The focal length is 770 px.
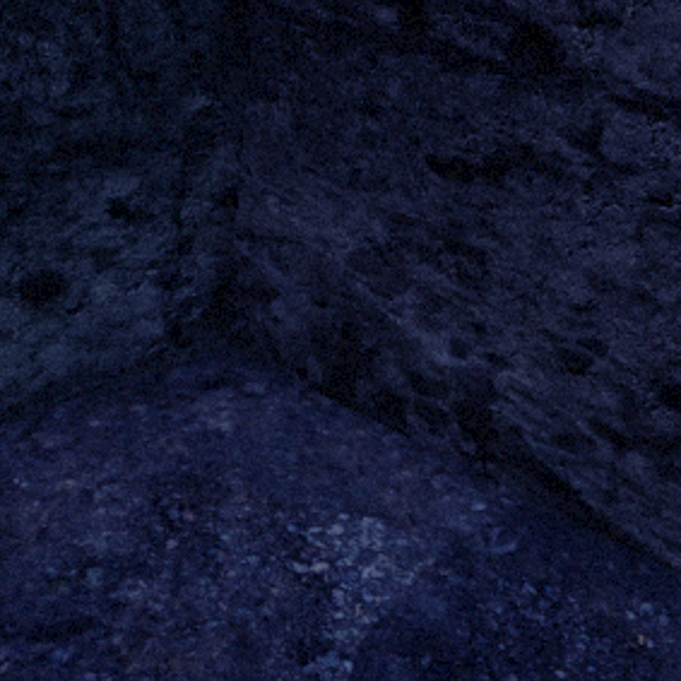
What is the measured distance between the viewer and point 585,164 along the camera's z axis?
2723 mm

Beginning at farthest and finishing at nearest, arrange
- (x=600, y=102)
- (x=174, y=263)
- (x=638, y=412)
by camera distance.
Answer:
(x=174, y=263) > (x=638, y=412) > (x=600, y=102)

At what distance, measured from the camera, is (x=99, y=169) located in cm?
308

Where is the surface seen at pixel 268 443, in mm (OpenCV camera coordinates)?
(-311, 433, 3336)

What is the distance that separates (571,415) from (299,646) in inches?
53.9

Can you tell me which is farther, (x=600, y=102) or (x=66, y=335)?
(x=66, y=335)

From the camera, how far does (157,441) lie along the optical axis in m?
3.23

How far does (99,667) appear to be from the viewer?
2206mm

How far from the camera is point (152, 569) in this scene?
2.57m

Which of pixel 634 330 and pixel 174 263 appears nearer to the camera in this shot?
pixel 634 330

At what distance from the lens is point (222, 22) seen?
3290 millimetres

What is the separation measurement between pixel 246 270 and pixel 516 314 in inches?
57.3

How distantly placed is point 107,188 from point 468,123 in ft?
4.88

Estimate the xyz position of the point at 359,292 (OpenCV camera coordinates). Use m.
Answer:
(0.09, -0.23, 3.49)

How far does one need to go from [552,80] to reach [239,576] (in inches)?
80.0

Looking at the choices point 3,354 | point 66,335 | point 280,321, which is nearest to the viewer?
point 3,354

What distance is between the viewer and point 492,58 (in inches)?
111

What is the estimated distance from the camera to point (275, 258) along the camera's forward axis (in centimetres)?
374

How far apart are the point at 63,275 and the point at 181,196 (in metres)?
0.66

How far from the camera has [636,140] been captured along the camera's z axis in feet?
8.53

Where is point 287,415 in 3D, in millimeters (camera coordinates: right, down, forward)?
(-245, 332, 3572)

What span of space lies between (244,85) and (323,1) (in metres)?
0.57

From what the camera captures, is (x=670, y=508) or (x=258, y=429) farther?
(x=258, y=429)
